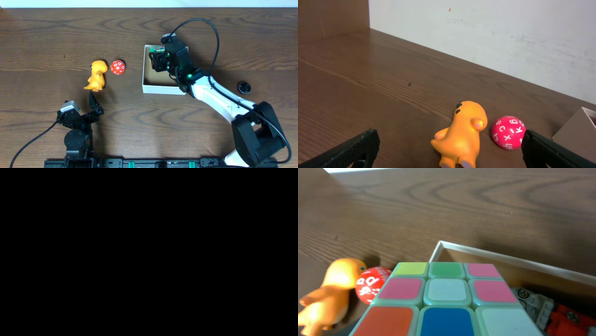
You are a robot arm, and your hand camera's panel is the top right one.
what's the forward distance to the dinosaur seen at (463, 135) from the fingertips along the gripper's pointing direction
Give it in centimetres. Reply in plain English.
Along the tool axis, the dinosaur seen at (463, 135) sits beyond the tool tip by 10.1 centimetres.
How far does the hand need to go straight ahead to be even with the ball seen at (508, 132)? Give it in centimetres. Reply in plain English.
In the pointing direction, the distance still to close between the jaws and the ball seen at (508, 132) is 14.2 centimetres.
The ball seen at (508, 132) is to the right of the end effector, true?
yes
Would a move to the left bring the gripper in line with the dinosaur seen at (463, 135)?
no
